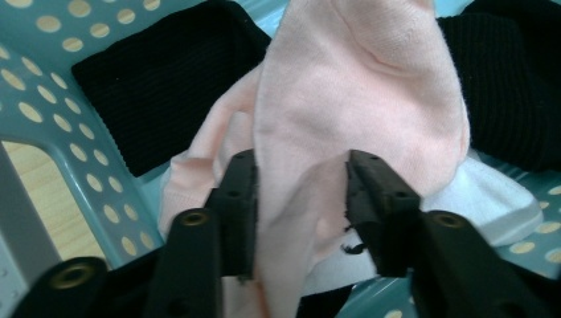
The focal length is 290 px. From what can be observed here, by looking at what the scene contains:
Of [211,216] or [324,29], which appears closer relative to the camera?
[211,216]

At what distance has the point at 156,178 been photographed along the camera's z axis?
151mm

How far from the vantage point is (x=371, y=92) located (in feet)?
0.315

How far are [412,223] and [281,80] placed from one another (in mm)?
58

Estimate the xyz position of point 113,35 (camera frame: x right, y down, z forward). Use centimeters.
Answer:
(-8.9, -6.6, 15.1)

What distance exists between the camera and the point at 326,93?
0.310 ft

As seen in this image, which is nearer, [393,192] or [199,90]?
[393,192]

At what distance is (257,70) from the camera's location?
0.117 meters

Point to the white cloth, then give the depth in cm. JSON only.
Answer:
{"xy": [488, 199], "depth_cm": 12.4}

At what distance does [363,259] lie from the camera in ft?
0.394

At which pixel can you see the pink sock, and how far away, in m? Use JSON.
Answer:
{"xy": [357, 100], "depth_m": 0.096}

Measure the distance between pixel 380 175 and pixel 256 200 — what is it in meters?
0.037

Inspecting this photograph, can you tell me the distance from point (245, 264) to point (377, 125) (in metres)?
0.061

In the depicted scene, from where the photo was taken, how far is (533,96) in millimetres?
124

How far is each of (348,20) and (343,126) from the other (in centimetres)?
3.4

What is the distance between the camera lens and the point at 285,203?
0.311 ft

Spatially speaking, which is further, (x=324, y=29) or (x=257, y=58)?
(x=257, y=58)

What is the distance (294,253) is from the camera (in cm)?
9.6

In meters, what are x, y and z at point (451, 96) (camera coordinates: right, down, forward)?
(0.055, -0.020, 0.092)
